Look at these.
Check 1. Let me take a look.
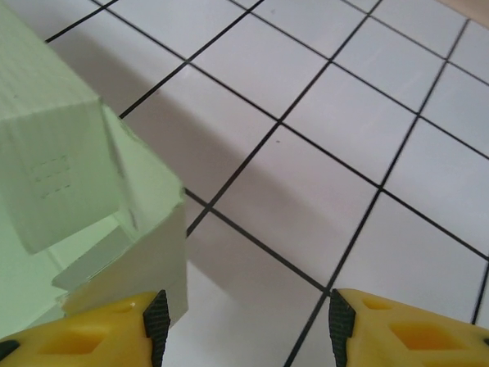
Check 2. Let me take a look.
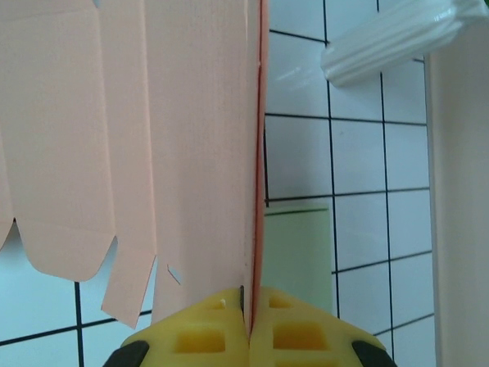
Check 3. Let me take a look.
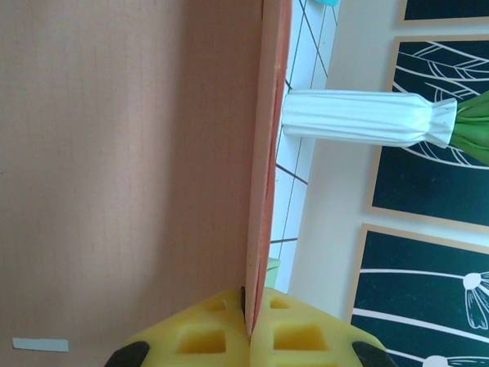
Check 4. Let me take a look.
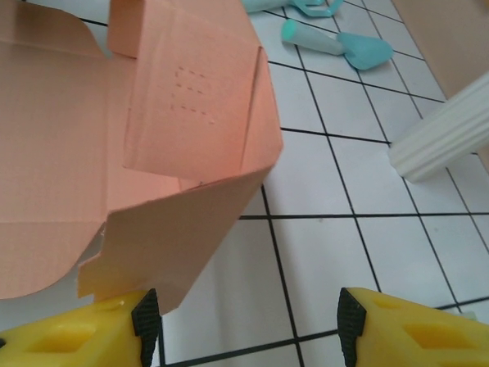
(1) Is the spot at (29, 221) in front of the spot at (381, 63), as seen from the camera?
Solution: yep
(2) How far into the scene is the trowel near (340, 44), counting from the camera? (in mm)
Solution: 450
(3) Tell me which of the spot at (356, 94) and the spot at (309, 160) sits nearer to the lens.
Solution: spot at (309, 160)
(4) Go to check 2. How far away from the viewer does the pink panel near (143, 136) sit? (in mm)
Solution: 180
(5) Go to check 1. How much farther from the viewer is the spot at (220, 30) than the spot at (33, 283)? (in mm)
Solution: 126
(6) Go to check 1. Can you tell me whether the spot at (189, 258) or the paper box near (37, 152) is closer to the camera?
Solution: paper box near (37, 152)
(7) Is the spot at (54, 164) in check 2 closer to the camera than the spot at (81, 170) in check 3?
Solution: nope
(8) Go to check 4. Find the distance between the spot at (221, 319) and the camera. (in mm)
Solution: 224
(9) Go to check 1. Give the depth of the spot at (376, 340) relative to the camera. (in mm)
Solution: 63
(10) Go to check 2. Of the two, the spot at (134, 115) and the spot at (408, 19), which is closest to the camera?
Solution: spot at (134, 115)
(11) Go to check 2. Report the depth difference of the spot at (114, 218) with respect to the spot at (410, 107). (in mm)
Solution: -292
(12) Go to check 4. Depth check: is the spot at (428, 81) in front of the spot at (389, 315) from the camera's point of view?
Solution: nope
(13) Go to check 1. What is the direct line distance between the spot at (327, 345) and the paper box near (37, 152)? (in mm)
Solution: 193
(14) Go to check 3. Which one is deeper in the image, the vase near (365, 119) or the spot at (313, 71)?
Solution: spot at (313, 71)
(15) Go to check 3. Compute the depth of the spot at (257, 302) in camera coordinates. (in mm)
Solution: 70
